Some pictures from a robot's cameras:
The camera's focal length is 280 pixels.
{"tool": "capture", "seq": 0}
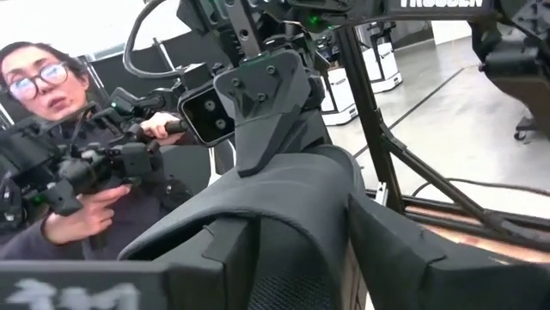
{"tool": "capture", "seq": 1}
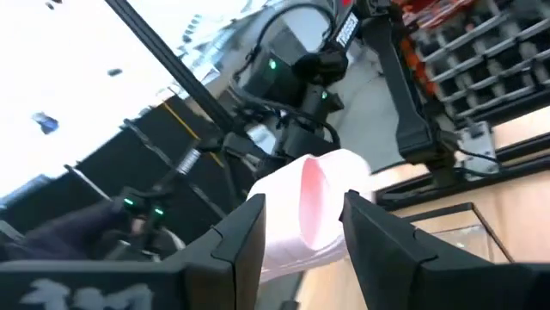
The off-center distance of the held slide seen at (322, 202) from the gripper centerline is 0.028 meters right.
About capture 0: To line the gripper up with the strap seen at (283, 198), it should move 0.008 meters left and 0.007 meters up.
